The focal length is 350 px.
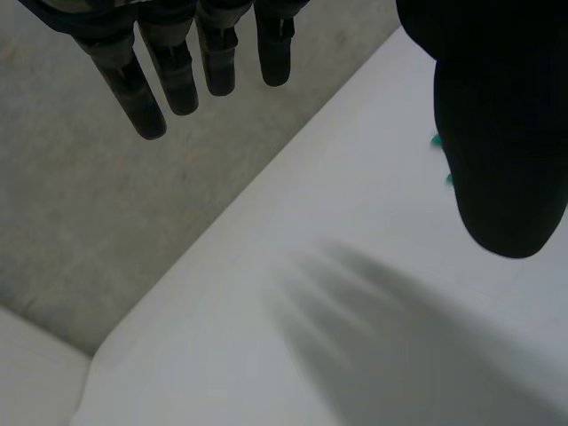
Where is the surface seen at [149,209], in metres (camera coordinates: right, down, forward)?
(-0.246, -0.013, 0.631)

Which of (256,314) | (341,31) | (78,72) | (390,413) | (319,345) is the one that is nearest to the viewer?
(390,413)

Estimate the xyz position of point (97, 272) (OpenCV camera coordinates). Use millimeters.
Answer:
(-335, 102, 618)

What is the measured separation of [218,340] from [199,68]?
1.573 ft

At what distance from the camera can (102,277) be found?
0.622 m

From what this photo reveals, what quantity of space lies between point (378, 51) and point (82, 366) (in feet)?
2.677

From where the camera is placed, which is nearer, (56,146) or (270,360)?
(270,360)

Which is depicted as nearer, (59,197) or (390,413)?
(390,413)

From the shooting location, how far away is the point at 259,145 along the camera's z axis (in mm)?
684

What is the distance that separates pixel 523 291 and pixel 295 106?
589 millimetres

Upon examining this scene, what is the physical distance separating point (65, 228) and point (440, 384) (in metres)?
0.616

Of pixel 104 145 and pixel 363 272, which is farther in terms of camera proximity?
pixel 104 145

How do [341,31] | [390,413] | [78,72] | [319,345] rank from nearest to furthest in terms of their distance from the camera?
[390,413], [319,345], [78,72], [341,31]

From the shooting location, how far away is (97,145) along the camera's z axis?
581mm

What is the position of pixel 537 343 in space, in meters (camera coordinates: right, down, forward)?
(0.114, 0.058, 0.156)

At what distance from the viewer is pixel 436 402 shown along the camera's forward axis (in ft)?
0.552

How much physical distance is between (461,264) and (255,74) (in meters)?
0.558

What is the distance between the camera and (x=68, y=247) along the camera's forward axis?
59.4 centimetres

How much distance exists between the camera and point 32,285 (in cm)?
58.4

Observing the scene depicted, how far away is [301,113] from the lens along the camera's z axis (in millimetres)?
703

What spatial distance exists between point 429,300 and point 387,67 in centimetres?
49.7

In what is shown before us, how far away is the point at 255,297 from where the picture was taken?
1.164ft

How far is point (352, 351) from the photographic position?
0.732 feet
